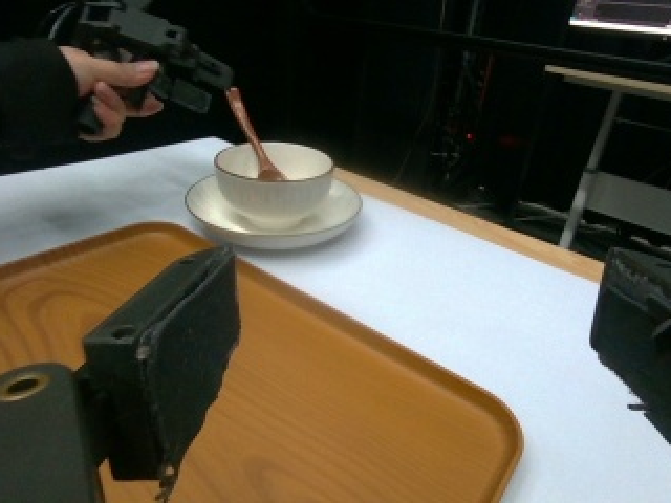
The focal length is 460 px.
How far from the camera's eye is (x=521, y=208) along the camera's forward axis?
77.29 inches

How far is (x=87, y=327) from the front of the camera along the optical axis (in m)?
0.326

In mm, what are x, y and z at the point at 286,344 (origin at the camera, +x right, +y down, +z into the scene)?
(-34, 66, 325)

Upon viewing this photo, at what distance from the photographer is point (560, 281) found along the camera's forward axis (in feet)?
1.414

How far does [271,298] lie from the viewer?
0.372 m

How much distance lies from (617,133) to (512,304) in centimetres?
160.0

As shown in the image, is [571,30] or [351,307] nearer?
[351,307]

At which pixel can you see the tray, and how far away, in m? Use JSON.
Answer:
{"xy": [55, 304], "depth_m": 0.345}

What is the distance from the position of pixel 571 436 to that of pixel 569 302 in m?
0.162

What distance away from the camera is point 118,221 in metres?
0.472

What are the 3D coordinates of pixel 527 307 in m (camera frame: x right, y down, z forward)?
(0.169, 0.049, 0.389)

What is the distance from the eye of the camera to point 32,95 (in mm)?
369

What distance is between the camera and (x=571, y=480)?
9.57 inches

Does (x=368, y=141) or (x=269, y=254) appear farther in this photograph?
(x=368, y=141)

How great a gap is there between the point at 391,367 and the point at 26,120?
1.110 feet

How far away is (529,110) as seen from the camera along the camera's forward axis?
1847 millimetres

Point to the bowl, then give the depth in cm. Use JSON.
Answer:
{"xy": [273, 183], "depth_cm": 40.9}

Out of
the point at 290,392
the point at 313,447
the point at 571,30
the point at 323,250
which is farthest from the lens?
the point at 571,30

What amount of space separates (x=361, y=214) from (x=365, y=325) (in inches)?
8.81
